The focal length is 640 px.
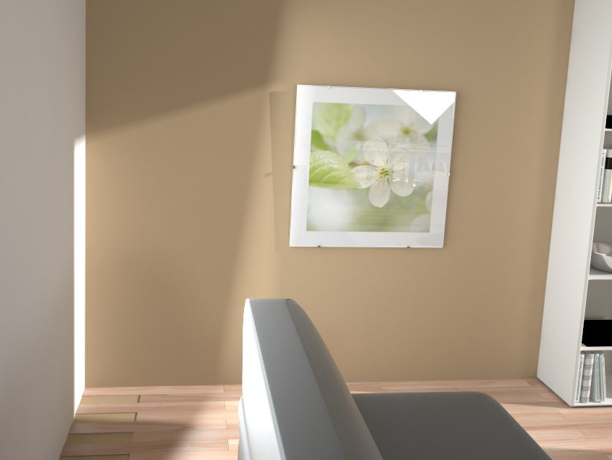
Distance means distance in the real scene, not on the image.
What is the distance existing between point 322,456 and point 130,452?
1.72 metres

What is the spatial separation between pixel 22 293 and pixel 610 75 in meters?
2.70

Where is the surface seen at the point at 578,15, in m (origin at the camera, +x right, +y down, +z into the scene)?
(1.39, -1.09, 3.21)

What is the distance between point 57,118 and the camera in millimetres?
2371

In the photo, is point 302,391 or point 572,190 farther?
point 572,190

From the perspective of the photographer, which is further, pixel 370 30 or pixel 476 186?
pixel 476 186

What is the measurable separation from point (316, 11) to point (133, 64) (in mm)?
921

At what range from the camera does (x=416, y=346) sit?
139 inches

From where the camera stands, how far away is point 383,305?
345 cm

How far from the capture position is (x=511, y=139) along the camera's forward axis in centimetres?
335

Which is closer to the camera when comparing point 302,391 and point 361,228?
point 302,391

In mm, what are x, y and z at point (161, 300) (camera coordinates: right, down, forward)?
(-731, 350, 3238)

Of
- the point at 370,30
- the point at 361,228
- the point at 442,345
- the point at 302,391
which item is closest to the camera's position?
the point at 302,391

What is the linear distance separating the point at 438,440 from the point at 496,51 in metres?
2.01

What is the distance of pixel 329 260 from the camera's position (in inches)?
131

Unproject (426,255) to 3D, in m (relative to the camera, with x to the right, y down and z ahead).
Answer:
(0.64, 0.13, 3.42)

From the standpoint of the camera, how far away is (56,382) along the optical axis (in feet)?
8.41

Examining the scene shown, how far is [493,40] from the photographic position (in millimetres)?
3212

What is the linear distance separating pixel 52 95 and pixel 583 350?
109 inches

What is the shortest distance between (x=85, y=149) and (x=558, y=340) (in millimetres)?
2609

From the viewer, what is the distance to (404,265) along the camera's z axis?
342cm

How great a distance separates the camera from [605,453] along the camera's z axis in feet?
9.84

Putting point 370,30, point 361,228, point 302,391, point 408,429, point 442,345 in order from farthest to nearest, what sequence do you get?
point 442,345
point 361,228
point 370,30
point 408,429
point 302,391
